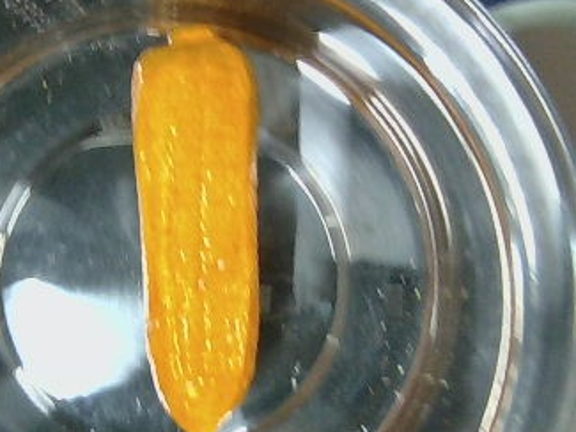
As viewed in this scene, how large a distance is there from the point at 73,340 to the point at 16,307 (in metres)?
0.024

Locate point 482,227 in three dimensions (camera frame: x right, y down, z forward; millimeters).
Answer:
(58, 3, 248)

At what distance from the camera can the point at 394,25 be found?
0.728 feet

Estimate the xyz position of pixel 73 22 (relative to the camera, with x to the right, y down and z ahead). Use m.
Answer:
(-0.069, -0.063, 0.262)

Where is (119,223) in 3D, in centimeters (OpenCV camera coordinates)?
(-6.3, 0.3, 30.1)

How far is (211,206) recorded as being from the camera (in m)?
0.259

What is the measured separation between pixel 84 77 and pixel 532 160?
15.3 cm

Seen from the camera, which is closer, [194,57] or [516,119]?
[516,119]

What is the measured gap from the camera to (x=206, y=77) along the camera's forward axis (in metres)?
0.258

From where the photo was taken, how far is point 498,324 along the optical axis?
0.242 meters

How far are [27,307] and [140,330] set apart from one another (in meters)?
0.043

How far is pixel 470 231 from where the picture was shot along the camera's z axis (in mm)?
259

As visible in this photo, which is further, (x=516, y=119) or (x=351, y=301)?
(x=351, y=301)

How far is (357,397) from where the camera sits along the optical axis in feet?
0.988

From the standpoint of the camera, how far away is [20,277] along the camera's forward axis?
11.73 inches

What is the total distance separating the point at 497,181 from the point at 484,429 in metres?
0.070

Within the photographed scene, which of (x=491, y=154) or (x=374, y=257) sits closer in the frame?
(x=491, y=154)

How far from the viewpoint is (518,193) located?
0.722 ft

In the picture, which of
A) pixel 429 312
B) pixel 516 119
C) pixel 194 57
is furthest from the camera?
pixel 429 312

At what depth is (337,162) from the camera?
0.297m

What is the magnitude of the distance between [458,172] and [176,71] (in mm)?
93

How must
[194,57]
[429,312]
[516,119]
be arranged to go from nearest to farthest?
[516,119] → [194,57] → [429,312]

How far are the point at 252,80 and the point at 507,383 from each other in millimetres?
120
